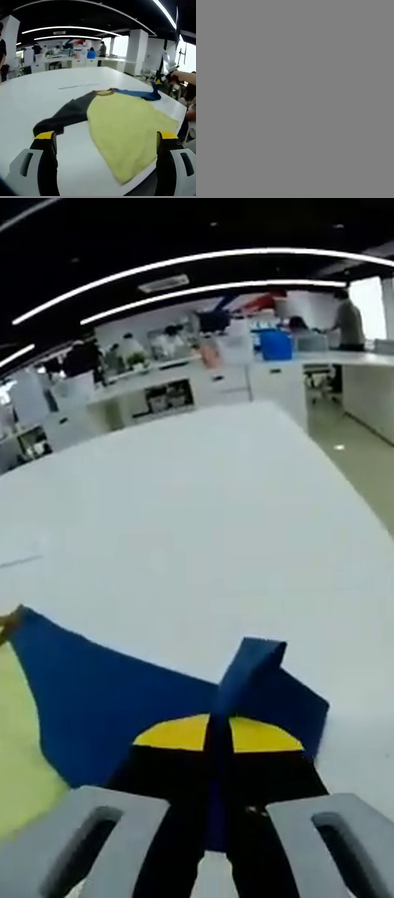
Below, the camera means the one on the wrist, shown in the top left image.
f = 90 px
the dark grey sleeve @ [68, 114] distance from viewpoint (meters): 0.30
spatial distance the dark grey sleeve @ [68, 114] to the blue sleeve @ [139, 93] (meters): 0.44
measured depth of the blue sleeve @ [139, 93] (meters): 0.52
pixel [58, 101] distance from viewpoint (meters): 0.39
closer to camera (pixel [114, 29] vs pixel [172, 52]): pixel [172, 52]
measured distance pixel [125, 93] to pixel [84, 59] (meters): 2.17
